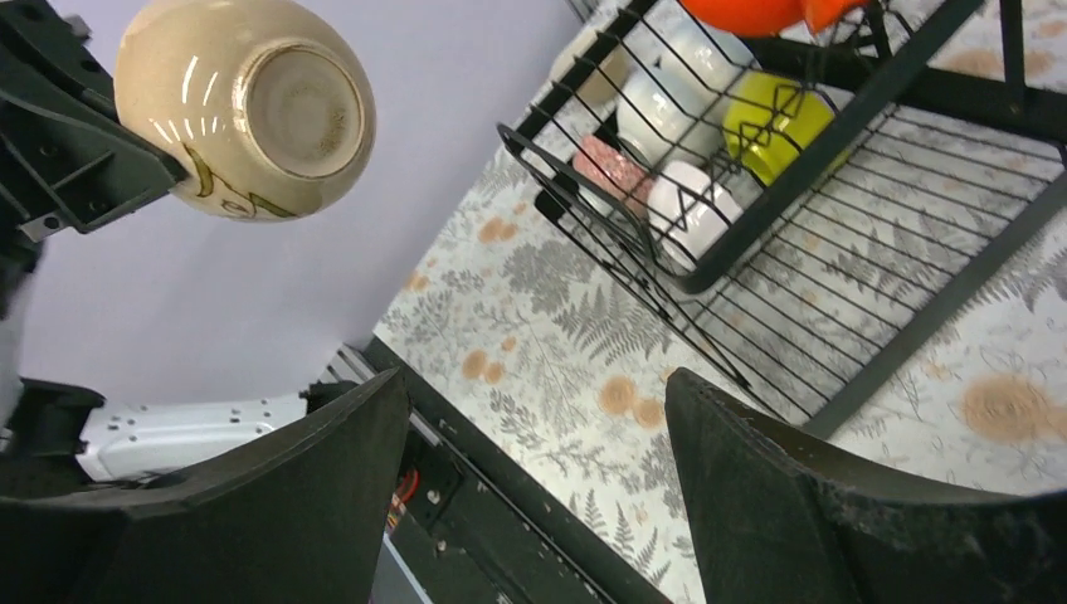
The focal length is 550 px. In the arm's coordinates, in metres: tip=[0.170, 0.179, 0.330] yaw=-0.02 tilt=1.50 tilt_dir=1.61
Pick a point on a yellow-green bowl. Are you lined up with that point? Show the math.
Yellow-green bowl: pixel (768, 132)
Where the gripper would land if lowered straight down: (827, 556)
Offset right in the picture ≈ 0.060 m (measured in the arm's xy plane; from this camera angle, the point appears left of the landing spot)
Offset up in the picture ≈ 0.300 m
Picture right, in the arm's axes = (cos(yaw), sin(yaw)) = (cos(-0.02), sin(-0.02)) = (1.000, -0.020)
Picture up, in the arm's axes = (-sin(yaw), cos(yaw)) = (0.020, 1.000)
Move = offset right * picture right + offset up * picture up = 0.060 * (1.000, -0.020) + 0.300 * (0.020, 1.000) = (0.066, 0.299) m
New position = tip + move = (0.170, 0.179) + (0.066, 0.299) = (0.236, 0.478) m
Length of the move = sqrt(0.066^2 + 0.299^2) = 0.306 m
Lined up (within 0.02 m)? 0.306 >= 0.02, so no
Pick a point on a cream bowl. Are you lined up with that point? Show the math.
Cream bowl: pixel (242, 87)
Where the gripper would land if lowered straight down: (827, 556)
Offset right in the picture ≈ -0.100 m
Offset up in the picture ≈ 0.135 m
Picture right, in the arm's axes = (cos(yaw), sin(yaw)) = (cos(-0.02), sin(-0.02)) = (1.000, -0.020)
Picture up, in the arm's axes = (-sin(yaw), cos(yaw)) = (0.020, 1.000)
Move = offset right * picture right + offset up * picture up = -0.100 * (1.000, -0.020) + 0.135 * (0.020, 1.000) = (-0.097, 0.137) m
New position = tip + move = (0.170, 0.179) + (-0.097, 0.137) = (0.073, 0.316) m
Length of the move = sqrt((-0.097)^2 + 0.137^2) = 0.168 m
Lined up (within 0.02 m)? 0.168 >= 0.02, so no
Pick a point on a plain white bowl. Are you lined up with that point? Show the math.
Plain white bowl: pixel (661, 106)
Where the gripper would land if lowered straight down: (827, 556)
Offset right in the picture ≈ -0.018 m
Offset up in the picture ≈ 0.386 m
Picture right, in the arm's axes = (cos(yaw), sin(yaw)) = (cos(-0.02), sin(-0.02)) = (1.000, -0.020)
Picture up, in the arm's axes = (-sin(yaw), cos(yaw)) = (0.020, 1.000)
Move = offset right * picture right + offset up * picture up = -0.018 * (1.000, -0.020) + 0.386 * (0.020, 1.000) = (-0.010, 0.386) m
New position = tip + move = (0.170, 0.179) + (-0.010, 0.386) = (0.160, 0.565) m
Length of the move = sqrt((-0.010)^2 + 0.386^2) = 0.386 m
Lined up (within 0.02 m)? 0.386 >= 0.02, so no
